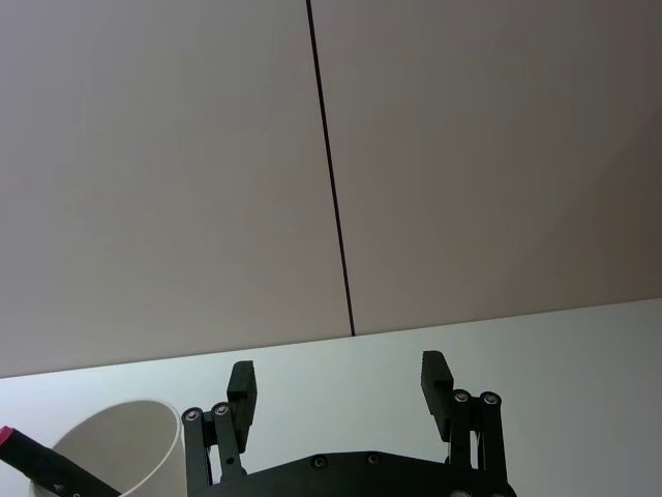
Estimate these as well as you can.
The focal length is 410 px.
estimated depth of point 381,323 = 53 centimeters.
point 222,70 depth estimate = 40 centimeters.
camera depth of point 88,420 = 29 centimeters.
